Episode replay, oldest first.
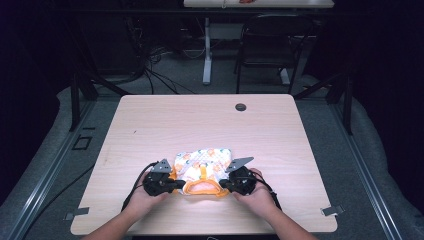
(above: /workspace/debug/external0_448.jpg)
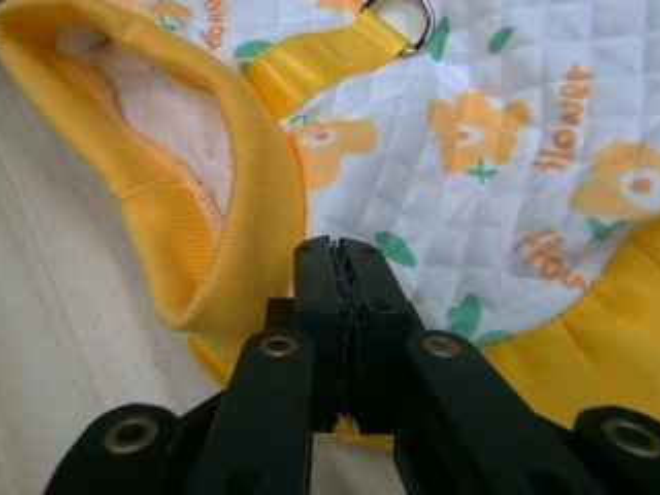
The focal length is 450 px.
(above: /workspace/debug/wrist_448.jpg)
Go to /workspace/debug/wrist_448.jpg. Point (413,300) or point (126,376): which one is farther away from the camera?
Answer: point (126,376)
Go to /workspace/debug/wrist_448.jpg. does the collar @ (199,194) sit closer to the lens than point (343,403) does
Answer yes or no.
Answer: no
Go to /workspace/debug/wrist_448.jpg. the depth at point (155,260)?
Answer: approximately 91 mm
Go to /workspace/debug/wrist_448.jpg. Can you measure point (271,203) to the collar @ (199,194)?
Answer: approximately 24 mm
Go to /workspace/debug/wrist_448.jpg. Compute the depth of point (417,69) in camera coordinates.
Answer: approximately 122 mm
